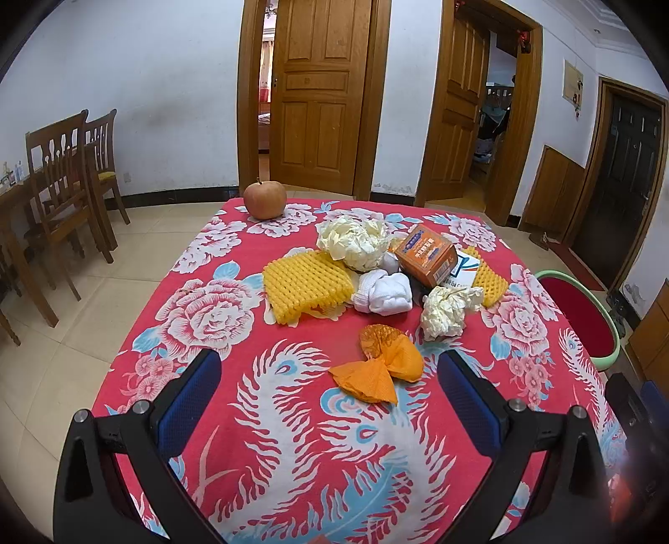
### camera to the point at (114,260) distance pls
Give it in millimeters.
Looks like 1162 mm.

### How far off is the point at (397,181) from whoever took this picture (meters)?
Looks like 1.769 m.

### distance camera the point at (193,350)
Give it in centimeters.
Somewhere near 19.6 cm.

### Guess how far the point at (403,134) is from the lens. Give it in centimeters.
Depth: 154.0 cm.

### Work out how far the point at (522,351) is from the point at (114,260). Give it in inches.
About 71.9 in, straight-line.

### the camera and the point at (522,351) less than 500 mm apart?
yes

